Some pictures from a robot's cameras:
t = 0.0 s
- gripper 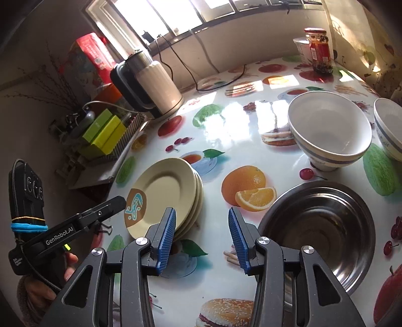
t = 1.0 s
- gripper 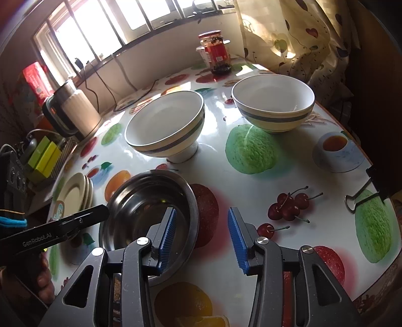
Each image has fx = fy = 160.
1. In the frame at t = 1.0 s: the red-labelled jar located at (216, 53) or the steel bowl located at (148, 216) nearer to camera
steel bowl
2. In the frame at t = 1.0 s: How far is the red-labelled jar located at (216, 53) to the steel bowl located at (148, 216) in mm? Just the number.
420
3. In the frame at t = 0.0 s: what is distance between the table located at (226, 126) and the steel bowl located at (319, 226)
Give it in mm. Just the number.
250
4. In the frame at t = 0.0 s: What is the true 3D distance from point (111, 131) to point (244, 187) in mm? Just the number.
524
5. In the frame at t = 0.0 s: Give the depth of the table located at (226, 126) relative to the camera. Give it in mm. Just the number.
307
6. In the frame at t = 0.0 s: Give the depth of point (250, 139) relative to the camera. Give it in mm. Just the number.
253
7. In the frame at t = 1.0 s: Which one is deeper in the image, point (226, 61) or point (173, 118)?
point (226, 61)
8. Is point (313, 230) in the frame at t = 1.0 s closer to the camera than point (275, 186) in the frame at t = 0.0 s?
yes
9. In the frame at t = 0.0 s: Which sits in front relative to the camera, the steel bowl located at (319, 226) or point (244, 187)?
steel bowl located at (319, 226)
